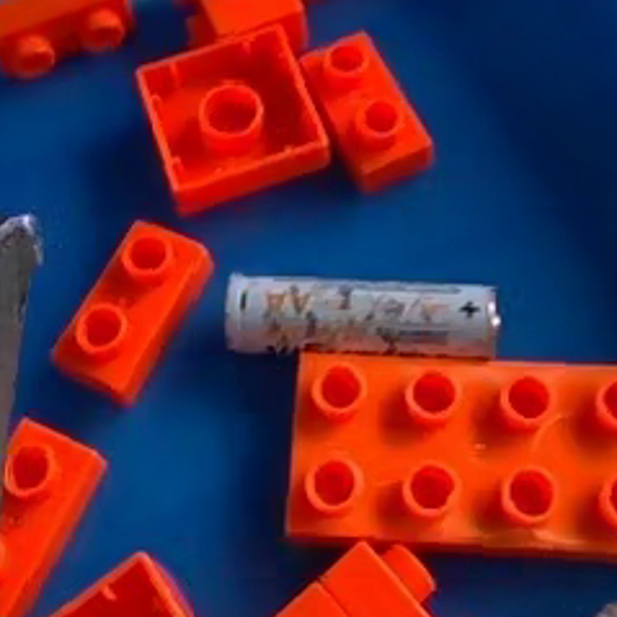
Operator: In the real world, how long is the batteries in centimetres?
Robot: 5 centimeters
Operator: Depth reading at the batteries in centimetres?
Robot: 18 centimeters
